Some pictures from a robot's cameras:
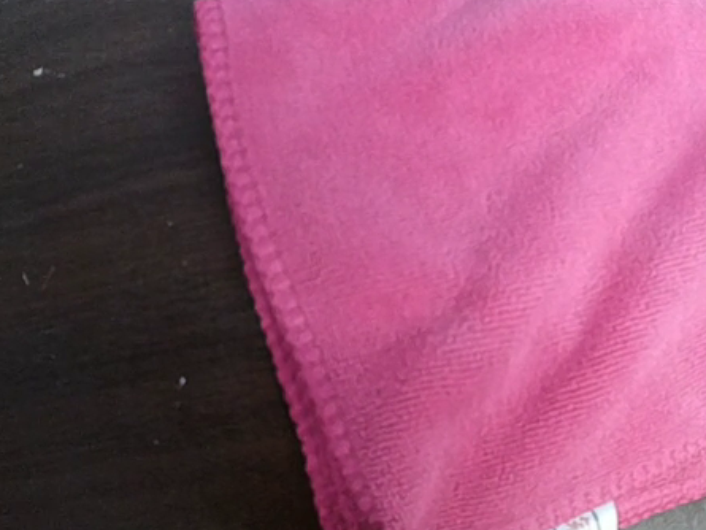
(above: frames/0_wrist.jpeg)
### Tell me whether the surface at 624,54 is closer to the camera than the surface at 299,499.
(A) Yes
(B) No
(B)

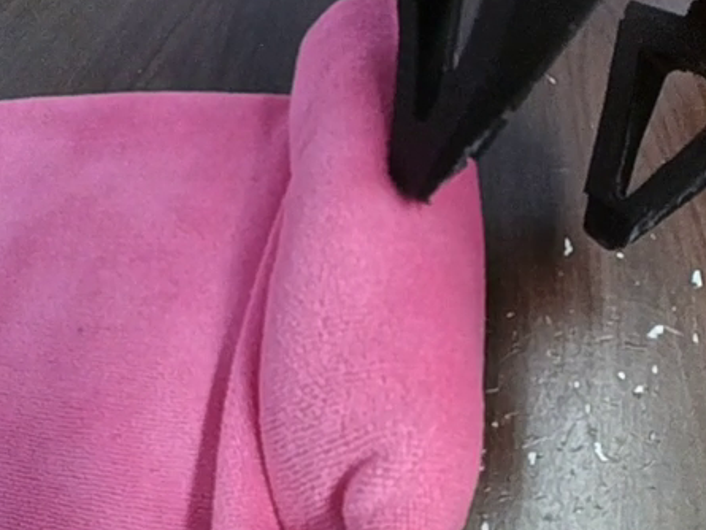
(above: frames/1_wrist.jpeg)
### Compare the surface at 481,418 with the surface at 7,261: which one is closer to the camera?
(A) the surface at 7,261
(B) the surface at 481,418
(B)

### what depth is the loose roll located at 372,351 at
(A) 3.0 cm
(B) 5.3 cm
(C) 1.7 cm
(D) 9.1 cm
(D)

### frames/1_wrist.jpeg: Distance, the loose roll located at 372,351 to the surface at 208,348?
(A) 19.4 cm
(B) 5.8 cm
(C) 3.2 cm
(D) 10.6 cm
(B)

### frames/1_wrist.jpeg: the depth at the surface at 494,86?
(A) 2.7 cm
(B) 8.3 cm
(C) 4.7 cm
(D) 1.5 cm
(B)

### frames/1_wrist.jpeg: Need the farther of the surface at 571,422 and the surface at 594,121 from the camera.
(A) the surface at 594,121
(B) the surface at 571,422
(A)

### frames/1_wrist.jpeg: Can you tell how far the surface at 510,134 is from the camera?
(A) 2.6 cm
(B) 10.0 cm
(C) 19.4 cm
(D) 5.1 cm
(C)

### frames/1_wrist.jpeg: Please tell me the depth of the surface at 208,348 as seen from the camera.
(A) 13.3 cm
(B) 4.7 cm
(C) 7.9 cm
(A)

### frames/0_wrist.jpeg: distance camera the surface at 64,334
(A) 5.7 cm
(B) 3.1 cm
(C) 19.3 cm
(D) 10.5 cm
(D)

